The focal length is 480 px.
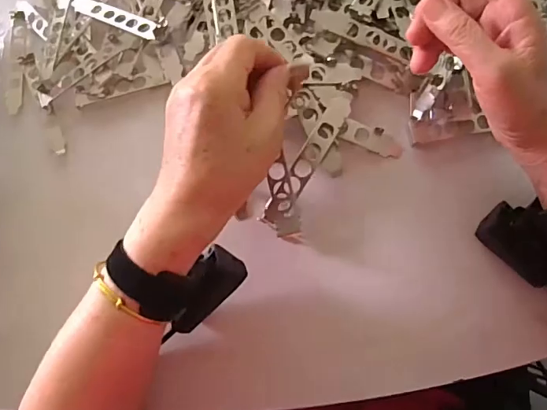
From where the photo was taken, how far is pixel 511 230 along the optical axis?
0.33m

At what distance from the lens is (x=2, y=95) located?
0.44 m

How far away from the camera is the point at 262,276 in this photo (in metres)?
0.38

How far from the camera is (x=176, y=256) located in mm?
299

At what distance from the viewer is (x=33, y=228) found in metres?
0.42

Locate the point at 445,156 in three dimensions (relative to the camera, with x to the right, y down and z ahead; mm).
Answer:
(144, -39, 384)

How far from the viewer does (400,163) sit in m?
0.38

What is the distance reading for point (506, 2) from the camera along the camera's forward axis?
258 millimetres

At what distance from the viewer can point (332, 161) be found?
382mm

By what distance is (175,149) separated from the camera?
29.9cm
